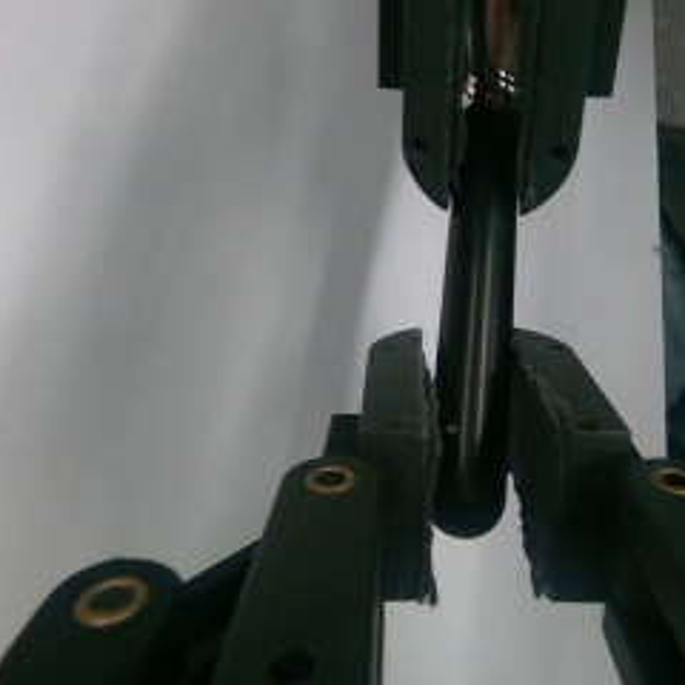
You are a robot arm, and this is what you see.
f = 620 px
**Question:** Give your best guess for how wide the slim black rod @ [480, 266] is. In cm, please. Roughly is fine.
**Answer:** 1

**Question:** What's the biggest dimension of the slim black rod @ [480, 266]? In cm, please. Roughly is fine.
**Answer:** 6

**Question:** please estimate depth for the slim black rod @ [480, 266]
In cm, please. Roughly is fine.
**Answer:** 9

